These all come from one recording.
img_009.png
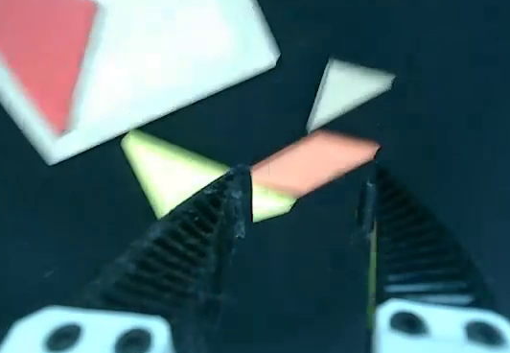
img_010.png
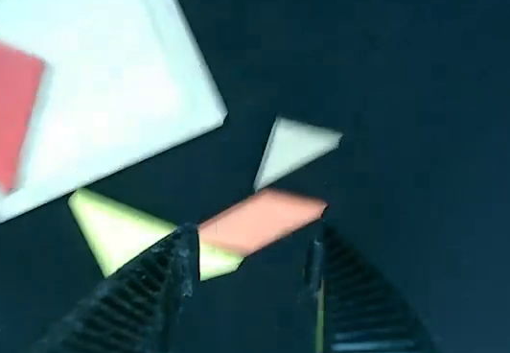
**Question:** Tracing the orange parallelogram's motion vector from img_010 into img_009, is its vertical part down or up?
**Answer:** up

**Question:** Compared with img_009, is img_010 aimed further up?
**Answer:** yes

